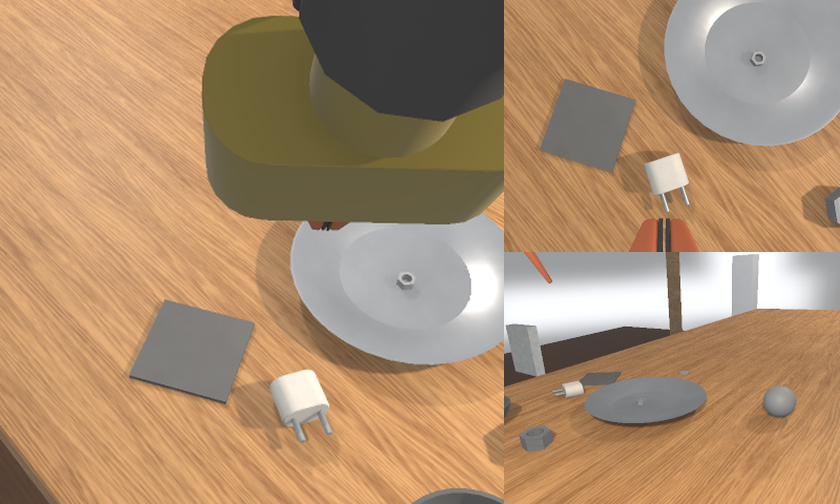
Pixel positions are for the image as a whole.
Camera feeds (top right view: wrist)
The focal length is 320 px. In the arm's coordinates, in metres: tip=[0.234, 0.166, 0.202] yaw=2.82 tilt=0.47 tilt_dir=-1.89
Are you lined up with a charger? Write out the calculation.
Charger: at (667, 177)
Where the gripper would land: (665, 182)
Offset right in the image ~ 0.002 m
Offset up in the image ~ 0.004 m
Image right, in the arm's axes = (cos(yaw), sin(yaw)) = (cos(2.82), sin(2.82)) = (-0.949, 0.316)
Image up, in the arm's axes = (-sin(yaw), cos(yaw)) = (-0.316, -0.949)
Move = offset right * image right + offset up * image up = 0.002 * (-0.949, 0.316) + 0.004 * (-0.316, -0.949) = (-0.003, -0.003) m
Target = tip + move = (0.234, 0.166) + (-0.003, -0.003) = (0.231, 0.163) m
Length of the move = sqrt((-0.003)**2 + (-0.003)**2) = 0.004 m
Lined up (within 0.02 m)? 0.004 < 0.02, so yes
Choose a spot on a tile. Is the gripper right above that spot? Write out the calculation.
Tile: at (588, 126)
Where the gripper would land: (665, 182)
Offset right in the image ~ -0.074 m
Offset up in the image ~ 0.050 m
Image right, in the arm's axes = (cos(yaw), sin(yaw)) = (cos(2.82), sin(2.82)) = (-0.949, 0.316)
Image up, in the arm's axes = (-sin(yaw), cos(yaw)) = (-0.316, -0.949)
Move = offset right * image right + offset up * image up = -0.074 * (-0.949, 0.316) + 0.050 * (-0.316, -0.949) = (0.054, -0.071) m
Target = tip + move = (0.234, 0.166) + (0.054, -0.071) = (0.288, 0.095) m
Length of the move = sqrt(0.054**2 + (-0.071)**2) = 0.089 m
Lined up (within 0.02 m)? 0.089 >= 0.02, so no
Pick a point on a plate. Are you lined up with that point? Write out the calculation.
Plate: at (774, 28)
Where the gripper would land: (665, 182)
Offset right in the image ~ 0.110 m
Offset up in the image ~ 0.151 m
Image right, in the arm's axes = (cos(yaw), sin(yaw)) = (cos(2.82), sin(2.82)) = (-0.949, 0.316)
Image up, in the arm's axes = (-sin(yaw), cos(yaw)) = (-0.316, -0.949)
Move = offset right * image right + offset up * image up = 0.110 * (-0.949, 0.316) + 0.151 * (-0.316, -0.949) = (-0.152, -0.109) m
Target = tip + move = (0.234, 0.166) + (-0.152, -0.109) = (0.082, 0.057) m
Length of the move = sqrt((-0.152)**2 + (-0.109)**2) = 0.187 m
Lined up (within 0.02 m)? 0.187 >= 0.02, so no
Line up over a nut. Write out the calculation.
Nut: at (760, 55)
Where the gripper would land: (665, 182)
Offset right in the image ~ 0.093 m
Offset up in the image ~ 0.120 m
Image right, in the arm's axes = (cos(yaw), sin(yaw)) = (cos(2.82), sin(2.82)) = (-0.949, 0.316)
Image up, in the arm's axes = (-sin(yaw), cos(yaw)) = (-0.316, -0.949)
Move = offset right * image right + offset up * image up = 0.093 * (-0.949, 0.316) + 0.120 * (-0.316, -0.949) = (-0.126, -0.084) m
Target = tip + move = (0.234, 0.166) + (-0.126, -0.084) = (0.108, 0.082) m
Length of the move = sqrt((-0.126)**2 + (-0.084)**2) = 0.151 m
Lined up to begin with (within 0.02 m)? 0.151 >= 0.02, so no
